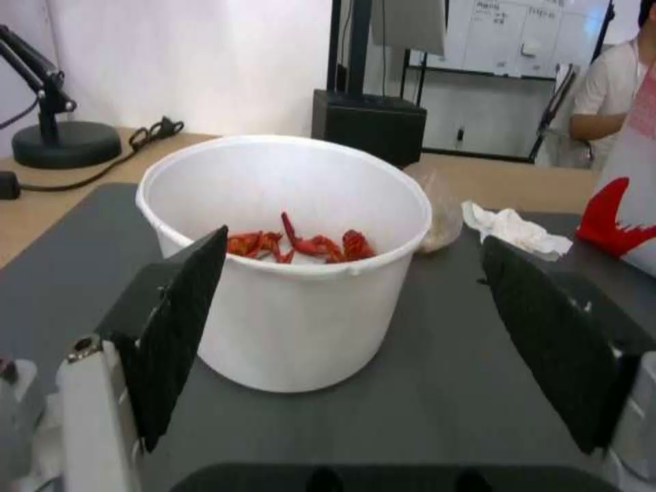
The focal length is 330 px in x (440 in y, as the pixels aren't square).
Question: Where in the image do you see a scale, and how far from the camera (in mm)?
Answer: No scale in view

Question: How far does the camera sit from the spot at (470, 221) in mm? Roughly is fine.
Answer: 482 millimetres

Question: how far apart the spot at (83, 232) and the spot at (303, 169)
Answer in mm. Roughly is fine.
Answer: 253 millimetres

